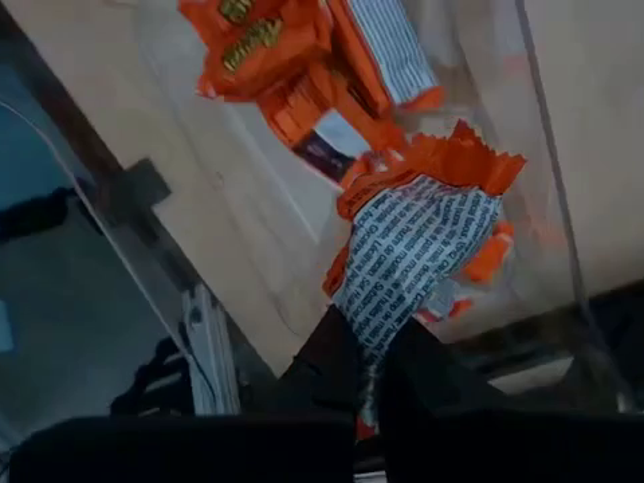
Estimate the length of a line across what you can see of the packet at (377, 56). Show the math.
Real size ~ 3.2 cm
Edges: (353, 68), (416, 38)
Apparent size = sqrt((416 - 353)**2 + (68 - 38)**2) = 70 px
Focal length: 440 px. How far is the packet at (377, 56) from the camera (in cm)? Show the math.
Depth = focal length * real size / apparent size = 440 * 3.2 / 70 = 20.1 cm
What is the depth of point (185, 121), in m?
0.240
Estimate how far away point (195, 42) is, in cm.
22.2
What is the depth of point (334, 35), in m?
0.188
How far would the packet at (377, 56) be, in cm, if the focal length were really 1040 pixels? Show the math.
Depth = focal length * real size / apparent size = 1040 * 3.2 / 70 = 47.5 cm
